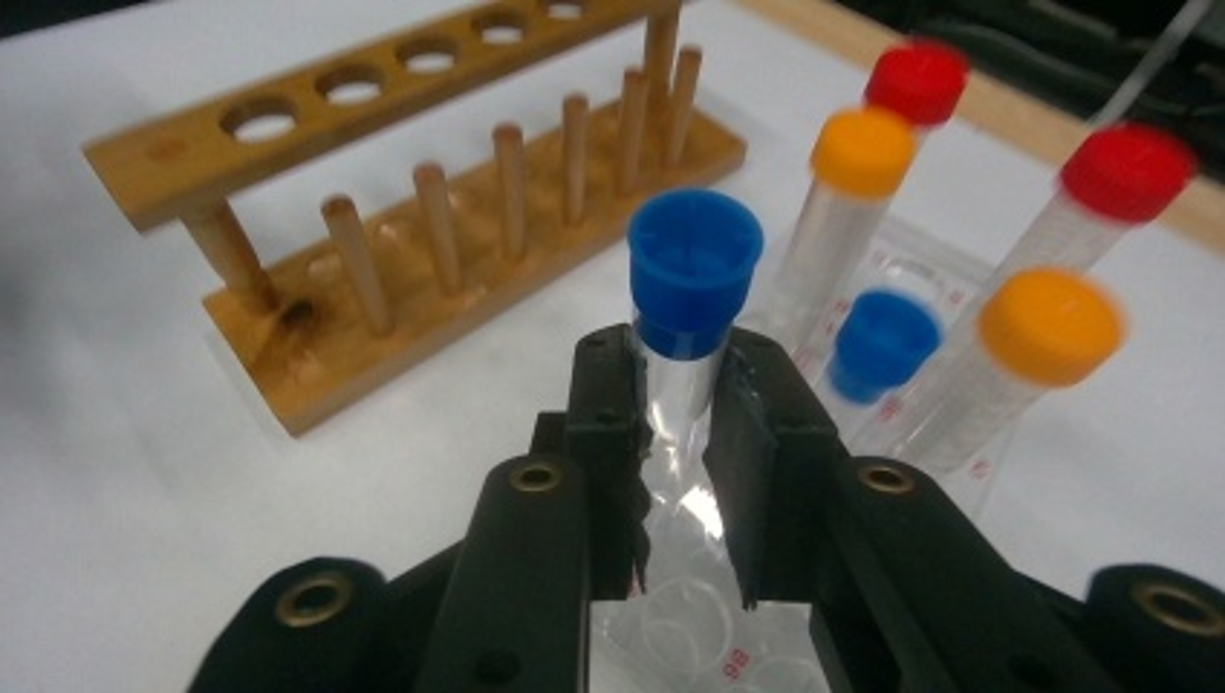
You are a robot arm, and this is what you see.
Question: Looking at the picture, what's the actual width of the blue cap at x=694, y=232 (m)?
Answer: 0.013 meters

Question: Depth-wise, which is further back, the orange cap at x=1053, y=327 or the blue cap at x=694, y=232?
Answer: the orange cap

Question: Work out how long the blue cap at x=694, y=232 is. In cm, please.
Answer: 2.0 centimeters

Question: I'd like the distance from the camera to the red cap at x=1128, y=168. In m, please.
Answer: 0.128 meters

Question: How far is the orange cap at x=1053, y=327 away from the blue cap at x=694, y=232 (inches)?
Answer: 3.1 inches

